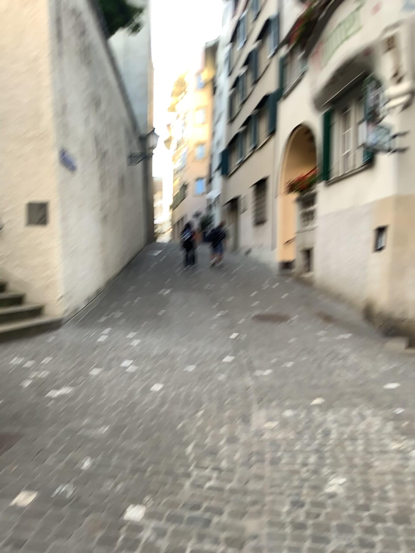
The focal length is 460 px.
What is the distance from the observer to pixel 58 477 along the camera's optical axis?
257 cm

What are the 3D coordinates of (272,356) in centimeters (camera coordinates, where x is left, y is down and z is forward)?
(-71, 92, 493)

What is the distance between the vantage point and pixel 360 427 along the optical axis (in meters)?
3.44

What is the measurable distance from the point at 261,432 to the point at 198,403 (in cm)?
65

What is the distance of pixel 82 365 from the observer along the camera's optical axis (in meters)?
4.90

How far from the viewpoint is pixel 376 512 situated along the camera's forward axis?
2348 mm

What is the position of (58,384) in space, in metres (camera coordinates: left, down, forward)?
(1.36, 1.05, 4.21)

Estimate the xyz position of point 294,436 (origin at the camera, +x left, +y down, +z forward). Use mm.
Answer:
(-631, 1200, 3316)

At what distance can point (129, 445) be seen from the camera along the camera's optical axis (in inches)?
119

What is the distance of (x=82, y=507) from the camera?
90.5 inches

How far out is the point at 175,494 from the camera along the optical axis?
2477mm

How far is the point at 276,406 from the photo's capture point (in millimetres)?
3838

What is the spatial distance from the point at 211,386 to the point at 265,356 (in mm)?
955

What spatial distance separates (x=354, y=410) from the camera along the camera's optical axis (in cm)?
375

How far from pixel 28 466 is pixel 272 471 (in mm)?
1449

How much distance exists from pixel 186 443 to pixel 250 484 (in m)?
0.65
